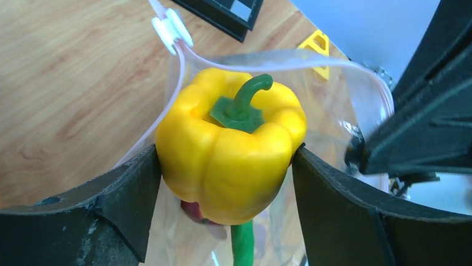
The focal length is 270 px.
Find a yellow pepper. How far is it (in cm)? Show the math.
Pixel: (231, 129)
Opposite edges: (189, 202), (271, 78)
Size in pixels = sqrt((271 - 189)^2 + (202 - 78)^2) = 149 px
Real size ≈ 7.4 cm
Distance = focal length * real size / size in pixels = 270 * 7.4 / 149 = 13.4 cm
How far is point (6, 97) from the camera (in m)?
0.31
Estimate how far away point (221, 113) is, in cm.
13.4
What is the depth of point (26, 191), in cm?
28.6
